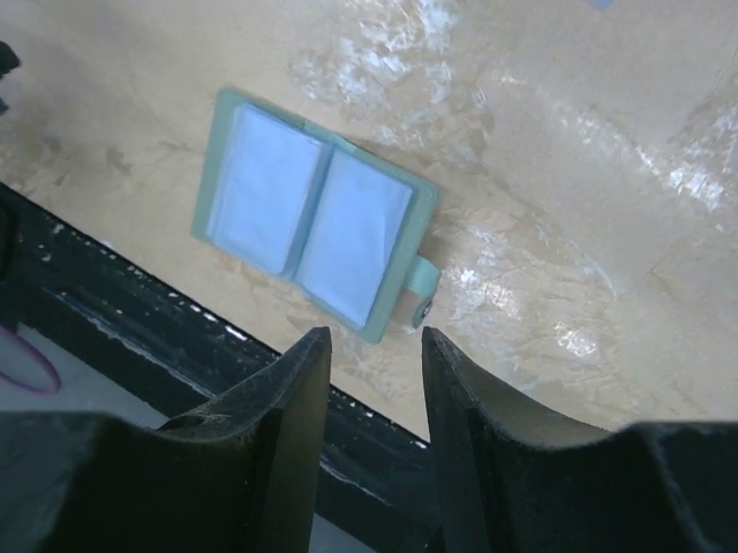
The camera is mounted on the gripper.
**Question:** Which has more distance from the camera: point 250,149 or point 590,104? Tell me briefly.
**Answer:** The farther one is point 250,149.

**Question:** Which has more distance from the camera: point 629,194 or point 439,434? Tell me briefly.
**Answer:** The farther one is point 629,194.

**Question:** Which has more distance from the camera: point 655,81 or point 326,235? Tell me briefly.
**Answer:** The farther one is point 326,235.

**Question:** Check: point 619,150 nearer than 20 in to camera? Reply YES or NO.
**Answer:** YES

